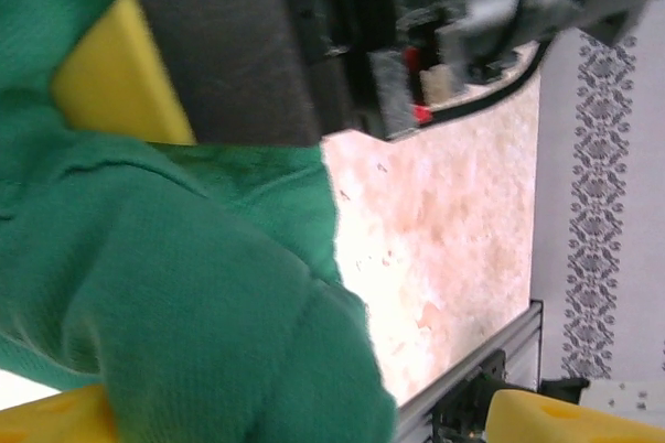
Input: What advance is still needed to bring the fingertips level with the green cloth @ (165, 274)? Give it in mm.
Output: 8 millimeters.
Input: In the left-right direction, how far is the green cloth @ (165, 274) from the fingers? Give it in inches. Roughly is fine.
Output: 1 inch to the left.
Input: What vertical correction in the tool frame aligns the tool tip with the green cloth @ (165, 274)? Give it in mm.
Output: The gripper should go 28 millimeters up.
